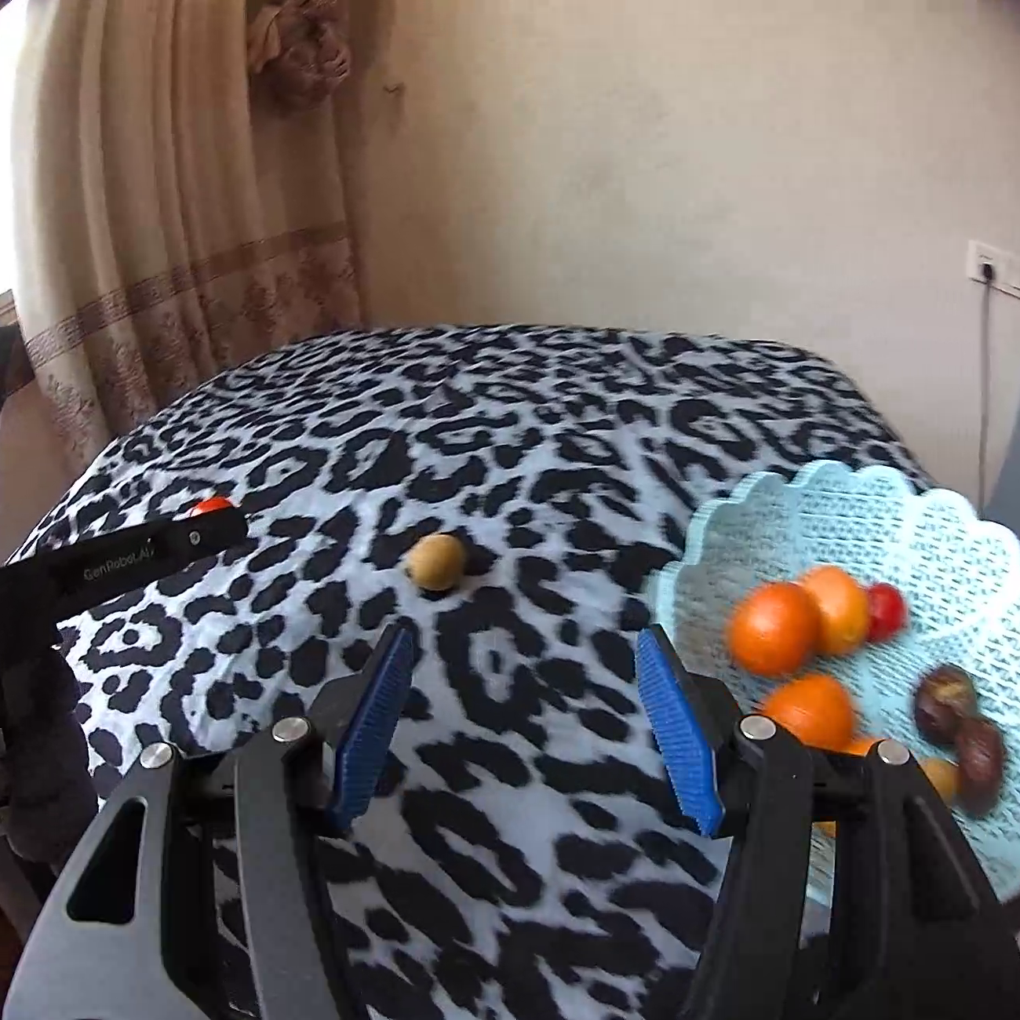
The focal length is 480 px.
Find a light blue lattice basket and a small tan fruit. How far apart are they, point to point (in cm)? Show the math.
Light blue lattice basket: at (927, 547), depth ~ 18.7 cm
Small tan fruit: at (435, 561), depth ~ 23.3 cm
Difference in the image plane ~ 25.7 cm
Depth difference = 23.3 - 18.7 = 4.6 cm
Total distance = sqrt(difference in the image plane**2 + depth difference**2) = sqrt(25.7**2 + 4.6**2) = 26.1 cm
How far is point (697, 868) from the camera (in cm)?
12.4
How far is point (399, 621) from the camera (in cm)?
22.8
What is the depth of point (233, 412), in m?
0.427
